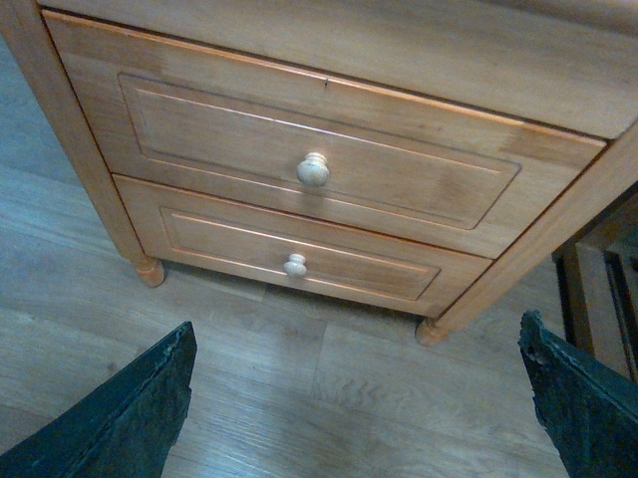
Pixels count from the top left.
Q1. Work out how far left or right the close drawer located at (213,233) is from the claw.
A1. 4.8 inches left

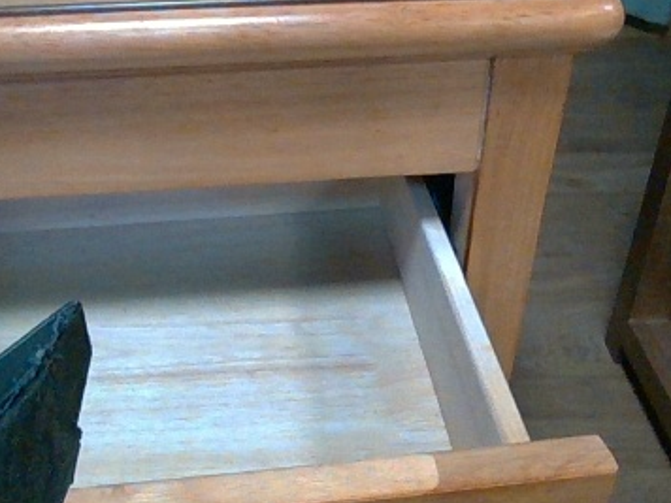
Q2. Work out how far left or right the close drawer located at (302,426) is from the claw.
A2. 0.7 inches left

